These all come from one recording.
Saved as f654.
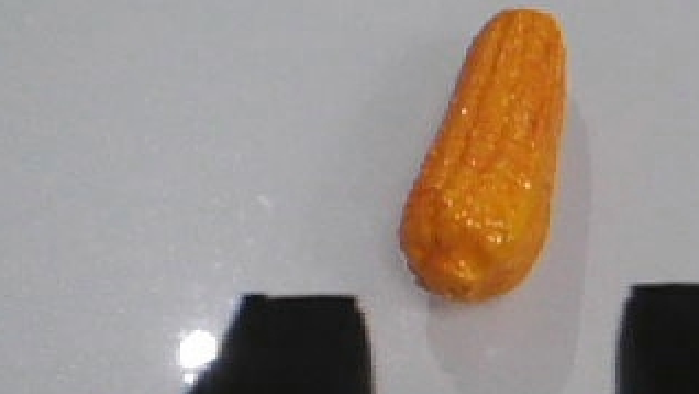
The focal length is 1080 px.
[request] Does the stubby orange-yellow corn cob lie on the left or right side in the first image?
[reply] right
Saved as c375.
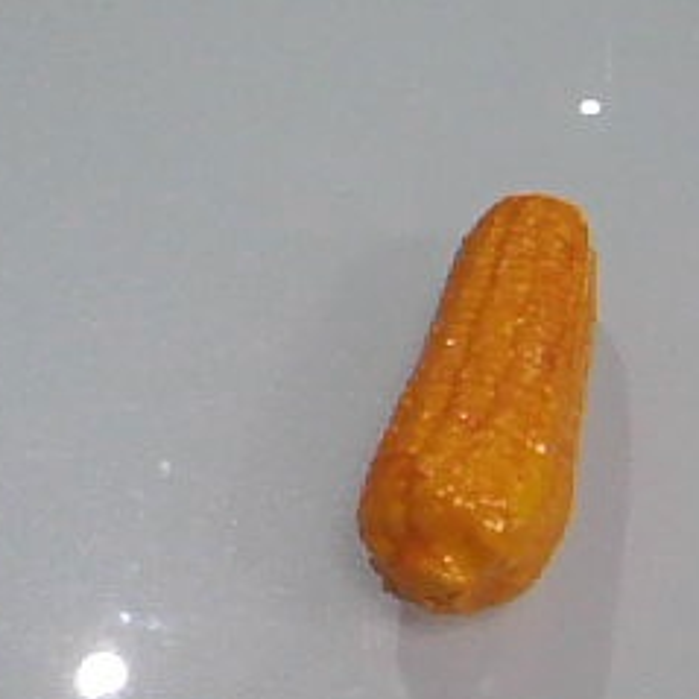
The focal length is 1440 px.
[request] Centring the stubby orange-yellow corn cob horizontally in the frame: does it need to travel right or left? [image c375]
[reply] left
